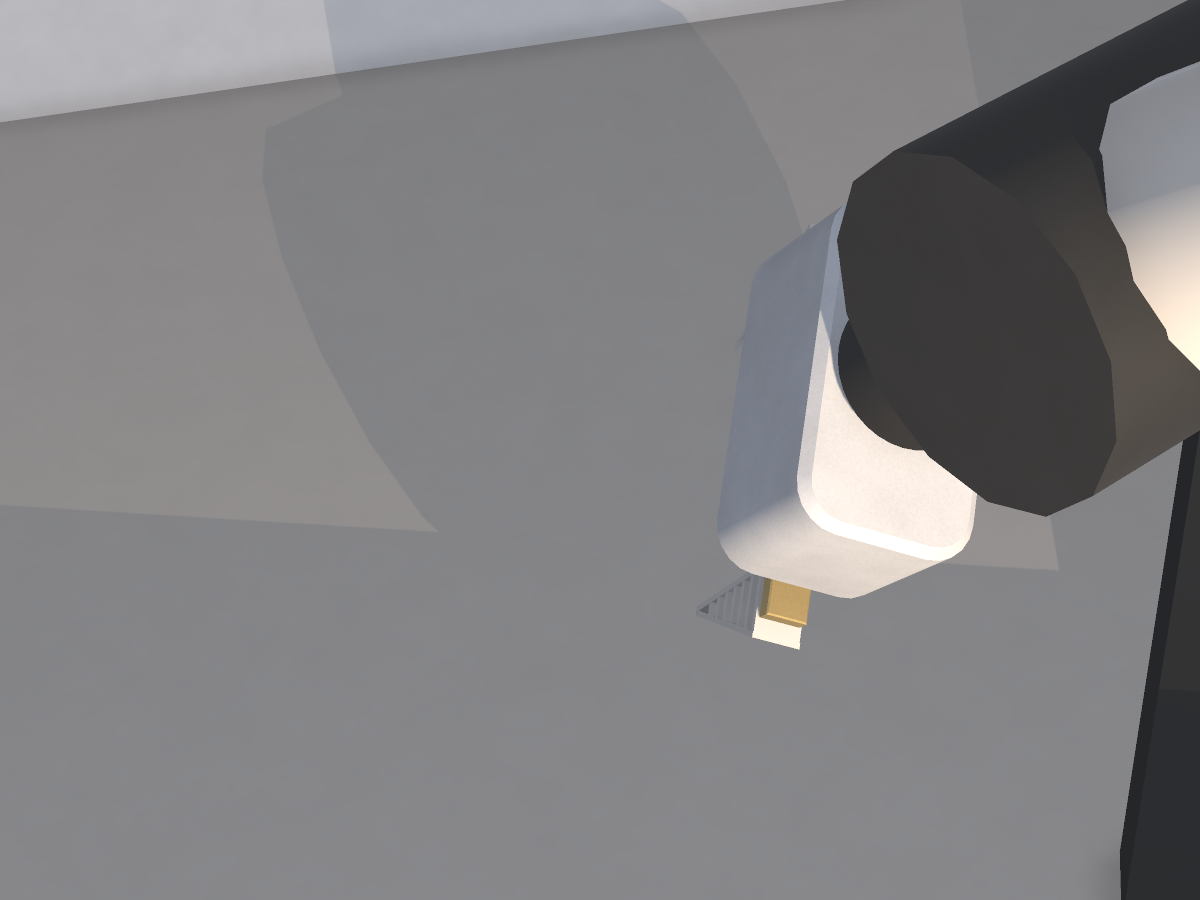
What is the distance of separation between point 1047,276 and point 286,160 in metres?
2.633

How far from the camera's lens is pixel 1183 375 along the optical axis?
648 millimetres

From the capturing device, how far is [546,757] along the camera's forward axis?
250.4 cm

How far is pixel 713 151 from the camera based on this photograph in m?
3.195

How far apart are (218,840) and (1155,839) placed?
2.709 ft

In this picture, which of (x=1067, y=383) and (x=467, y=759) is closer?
(x=1067, y=383)

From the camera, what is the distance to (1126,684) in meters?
2.549

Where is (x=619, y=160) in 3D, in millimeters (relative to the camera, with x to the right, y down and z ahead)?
(23, -340, 3188)

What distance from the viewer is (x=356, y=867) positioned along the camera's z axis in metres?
2.414

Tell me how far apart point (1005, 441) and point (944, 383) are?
0.075 ft

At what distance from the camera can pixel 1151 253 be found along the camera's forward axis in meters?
0.626

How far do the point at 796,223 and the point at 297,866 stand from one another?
1.043 metres

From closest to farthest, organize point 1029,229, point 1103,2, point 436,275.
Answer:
point 1029,229 < point 436,275 < point 1103,2

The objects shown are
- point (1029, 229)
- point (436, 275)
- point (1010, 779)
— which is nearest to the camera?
point (1029, 229)

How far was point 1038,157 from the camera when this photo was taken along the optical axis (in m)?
0.644

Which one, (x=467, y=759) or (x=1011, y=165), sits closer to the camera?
(x=1011, y=165)

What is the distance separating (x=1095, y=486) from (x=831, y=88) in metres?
2.669

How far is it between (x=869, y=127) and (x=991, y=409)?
2.581 metres

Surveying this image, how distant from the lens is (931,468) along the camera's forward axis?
793mm

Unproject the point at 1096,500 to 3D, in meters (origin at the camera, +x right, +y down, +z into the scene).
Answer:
(0.500, 0.051, 2.736)

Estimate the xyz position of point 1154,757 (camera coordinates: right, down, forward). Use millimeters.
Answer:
(448, 248, 2194)

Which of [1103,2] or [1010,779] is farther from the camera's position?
[1103,2]

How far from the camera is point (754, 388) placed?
0.828 meters
